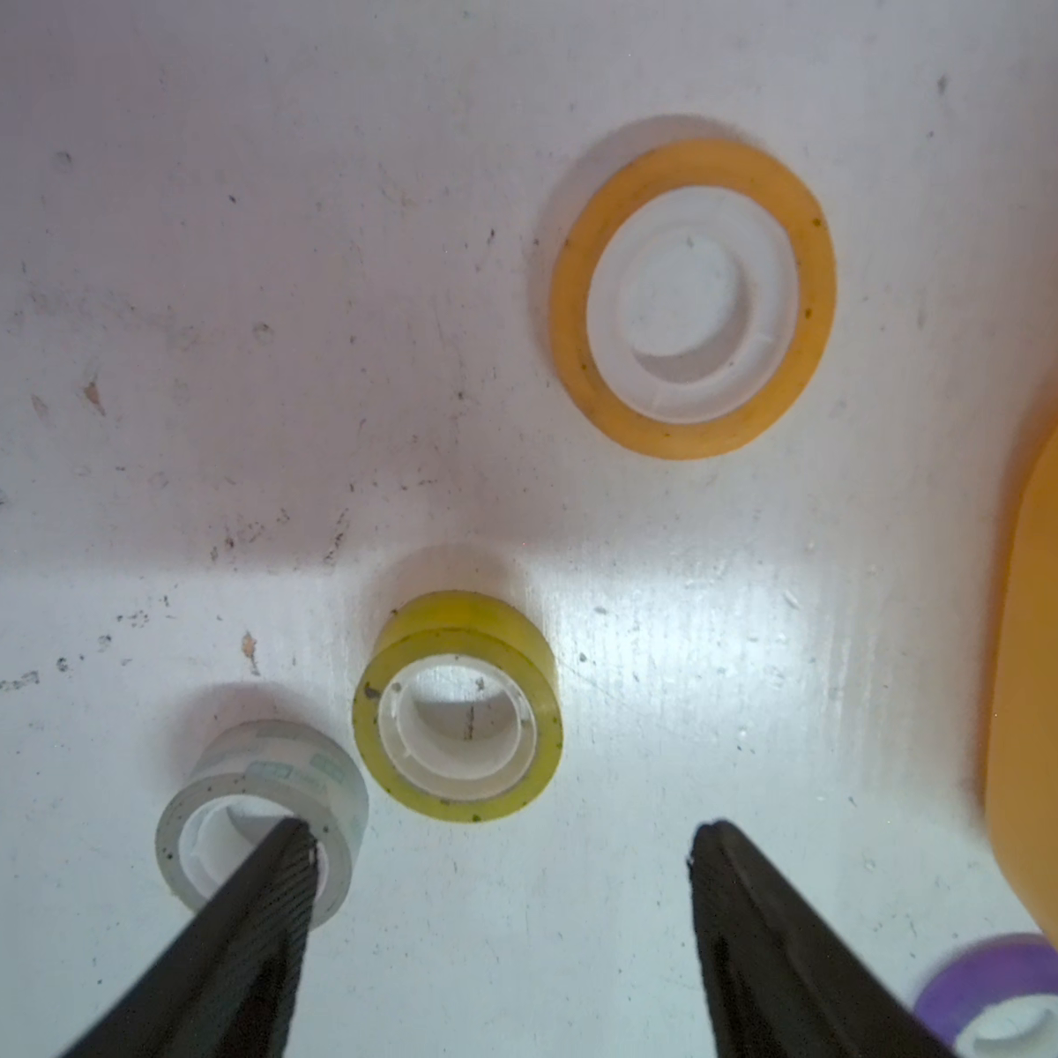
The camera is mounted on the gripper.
Operator: If a person has spotted the purple roll seen at column 1011, row 967, is looking rightward in the picture the right advice for finding the yellow tape roll seen at column 453, row 711?
Robot: No
Operator: If this photo were flipped vertically, top to bottom, would the purple roll seen at column 1011, row 967 be on the left or right side of the yellow tape roll seen at column 453, row 711?
Robot: Right
